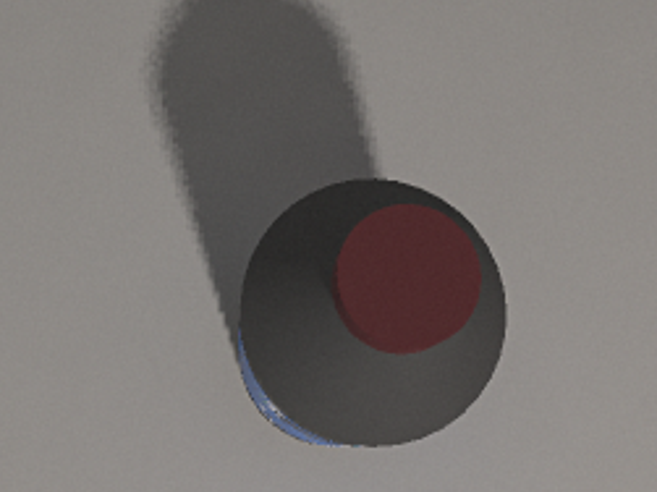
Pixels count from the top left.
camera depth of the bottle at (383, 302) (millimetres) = 203
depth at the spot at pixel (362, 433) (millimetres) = 244
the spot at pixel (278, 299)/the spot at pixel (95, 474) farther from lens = spot at pixel (95, 474)
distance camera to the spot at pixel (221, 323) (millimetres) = 370
